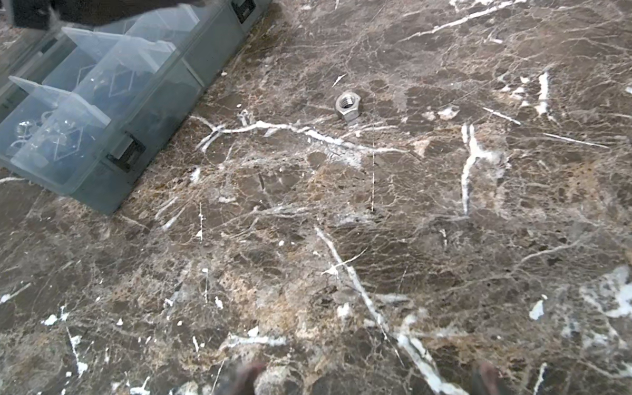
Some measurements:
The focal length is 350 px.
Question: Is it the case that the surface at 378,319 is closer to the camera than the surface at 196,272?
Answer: yes

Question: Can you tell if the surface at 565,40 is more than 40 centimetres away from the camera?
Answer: no

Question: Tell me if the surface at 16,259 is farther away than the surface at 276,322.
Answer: yes

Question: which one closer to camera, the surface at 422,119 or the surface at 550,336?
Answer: the surface at 550,336

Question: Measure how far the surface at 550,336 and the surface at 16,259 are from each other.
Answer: 43.3 centimetres

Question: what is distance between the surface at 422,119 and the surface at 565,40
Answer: 13.2 centimetres

